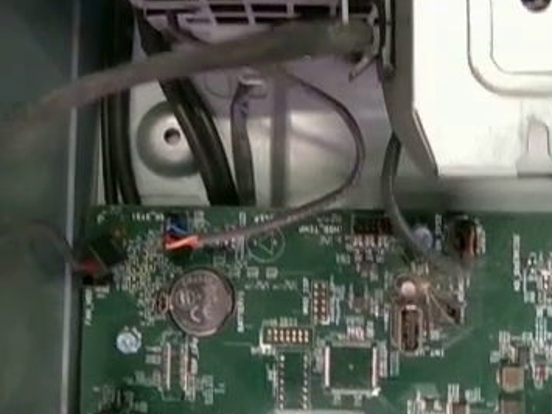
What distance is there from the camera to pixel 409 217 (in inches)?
7.84

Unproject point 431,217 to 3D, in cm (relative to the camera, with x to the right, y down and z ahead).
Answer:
(5.0, 0.3, 20.0)

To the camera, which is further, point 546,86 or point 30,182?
point 30,182

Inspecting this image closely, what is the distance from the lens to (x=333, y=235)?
20.2cm

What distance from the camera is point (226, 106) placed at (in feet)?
0.723

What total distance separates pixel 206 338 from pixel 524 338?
0.334 feet

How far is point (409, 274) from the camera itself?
7.90 inches

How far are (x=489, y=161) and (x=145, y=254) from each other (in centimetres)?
12.2

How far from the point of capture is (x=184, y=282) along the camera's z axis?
0.650ft

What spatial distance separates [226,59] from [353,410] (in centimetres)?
13.0

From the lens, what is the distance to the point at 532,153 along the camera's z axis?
11.9cm

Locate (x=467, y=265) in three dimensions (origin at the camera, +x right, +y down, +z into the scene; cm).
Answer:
(6.1, 1.8, 20.0)

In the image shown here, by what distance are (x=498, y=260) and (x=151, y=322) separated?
114 mm

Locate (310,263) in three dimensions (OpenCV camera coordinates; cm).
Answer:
(1.1, 1.8, 20.2)

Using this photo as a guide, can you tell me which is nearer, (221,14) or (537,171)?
(537,171)

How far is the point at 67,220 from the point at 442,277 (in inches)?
4.76

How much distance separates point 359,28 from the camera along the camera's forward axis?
129 millimetres

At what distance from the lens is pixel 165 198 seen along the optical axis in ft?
0.721

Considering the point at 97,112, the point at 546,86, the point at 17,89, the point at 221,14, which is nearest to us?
the point at 546,86

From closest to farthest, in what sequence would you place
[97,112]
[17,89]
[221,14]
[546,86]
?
1. [546,86]
2. [17,89]
3. [221,14]
4. [97,112]

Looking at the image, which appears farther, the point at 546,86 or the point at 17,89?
the point at 17,89

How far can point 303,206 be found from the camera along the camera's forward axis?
202 millimetres
